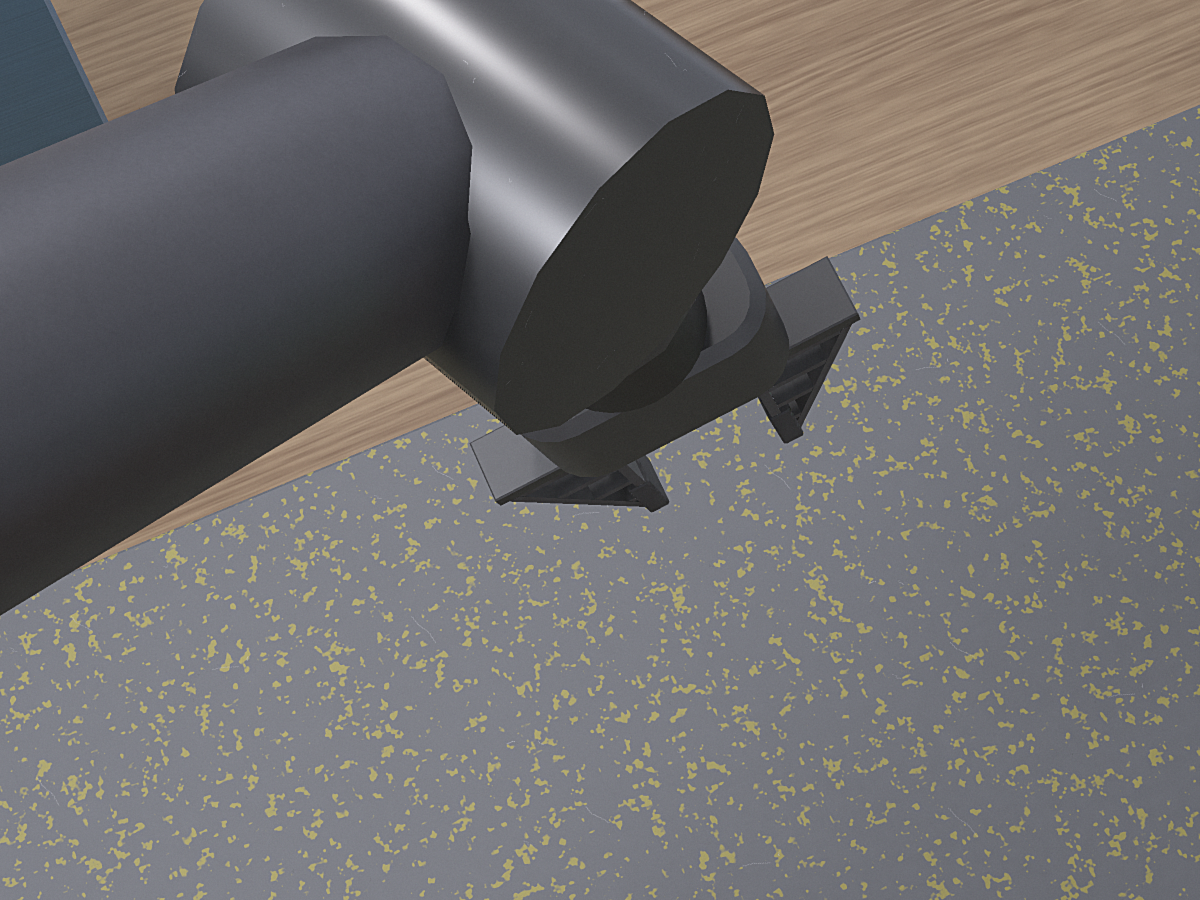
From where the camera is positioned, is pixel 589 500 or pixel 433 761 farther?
pixel 433 761

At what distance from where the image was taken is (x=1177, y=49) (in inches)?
82.37

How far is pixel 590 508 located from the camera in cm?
86.9

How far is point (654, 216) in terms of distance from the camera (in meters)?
0.32

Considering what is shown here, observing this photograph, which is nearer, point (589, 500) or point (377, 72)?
point (377, 72)

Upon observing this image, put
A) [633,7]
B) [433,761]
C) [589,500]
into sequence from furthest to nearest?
[433,761], [589,500], [633,7]

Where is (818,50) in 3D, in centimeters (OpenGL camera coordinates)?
(24.8, 45.3, -210.8)

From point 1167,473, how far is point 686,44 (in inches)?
23.70

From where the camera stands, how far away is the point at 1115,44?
6.883 feet

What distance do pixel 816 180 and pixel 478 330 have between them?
69.73 inches

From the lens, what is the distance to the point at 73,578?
2.833ft

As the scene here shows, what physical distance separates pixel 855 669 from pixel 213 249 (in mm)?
605

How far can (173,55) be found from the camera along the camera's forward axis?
2.14m

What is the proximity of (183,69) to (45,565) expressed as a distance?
11.0cm

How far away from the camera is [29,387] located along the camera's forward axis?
242 mm

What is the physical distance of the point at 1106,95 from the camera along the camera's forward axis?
2.07m

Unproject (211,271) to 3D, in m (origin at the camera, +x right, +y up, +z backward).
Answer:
(-0.055, 0.025, -0.264)

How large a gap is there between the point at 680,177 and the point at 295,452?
64.50 inches

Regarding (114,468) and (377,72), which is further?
(377,72)

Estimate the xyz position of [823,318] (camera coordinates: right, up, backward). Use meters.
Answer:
(0.058, 0.034, -0.483)

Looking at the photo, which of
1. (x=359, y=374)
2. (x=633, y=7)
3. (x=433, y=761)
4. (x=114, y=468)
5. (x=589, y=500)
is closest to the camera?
(x=114, y=468)

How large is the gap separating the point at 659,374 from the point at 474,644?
0.44 m

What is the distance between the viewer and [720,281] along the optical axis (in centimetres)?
44.5
